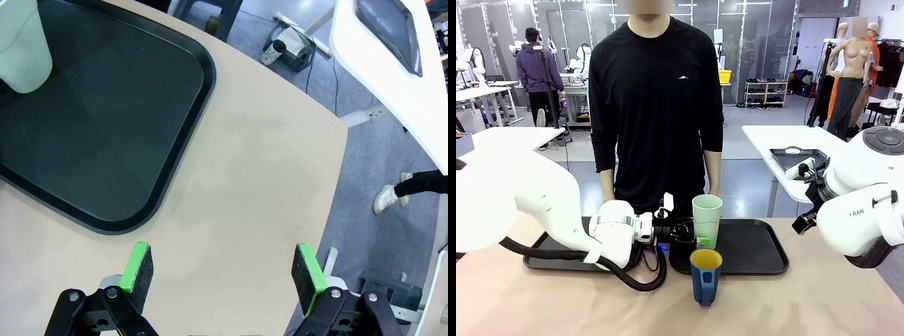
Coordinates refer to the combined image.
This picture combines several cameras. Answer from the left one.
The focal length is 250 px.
Input: Compute the depth of the tray at (106, 140) in camera coordinates. [centimetres]
Output: Measured from the camera, the tray at (106, 140) is 26.5 cm away.
Input: Tell me: the tumbler at (24, 45) or the spot at pixel (283, 139), which is nearer the camera?
Output: Looking at the tumbler at (24, 45) and the spot at pixel (283, 139), what sits nearer the lens is the tumbler at (24, 45).
Input: Between the tray at (106, 140) and the spot at pixel (375, 240), how far is it? [centimetres]
Output: The distance from the spot at pixel (375, 240) to the tray at (106, 140) is 186.0 cm.
Input: So how far away from us is the spot at pixel (375, 240) in this picture? [centimetres]
Output: Seen from the camera, the spot at pixel (375, 240) lies at a depth of 155.8 cm.
Input: Kindly provide the distance between the spot at pixel (186, 192) and the tumbler at (24, 45). [centimetres]
Output: The estimated distance from the tumbler at (24, 45) to the spot at pixel (186, 192) is 24.4 cm.
Input: For my depth test, please say which of the spot at pixel (18, 175) and the spot at pixel (187, 73) is the farther object.
Output: From the camera's viewpoint, the farther of the spot at pixel (18, 175) and the spot at pixel (187, 73) is the spot at pixel (187, 73).
Input: distance from camera to the spot at pixel (186, 192)? [centimetres]
Output: The range from the camera to the spot at pixel (186, 192) is 29.6 cm.
Input: The spot at pixel (257, 208) is less than 20 cm from camera, true? (yes/no)
Output: no
